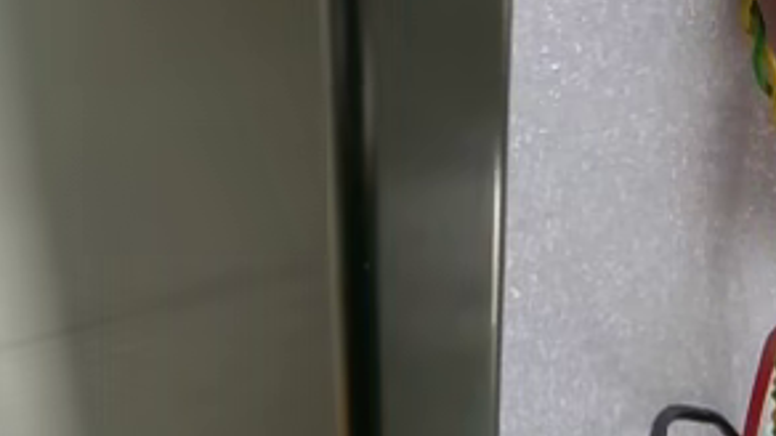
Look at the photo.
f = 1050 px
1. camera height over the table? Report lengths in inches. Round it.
roughly 4 inches
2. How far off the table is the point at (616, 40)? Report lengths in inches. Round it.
roughly 0 inches
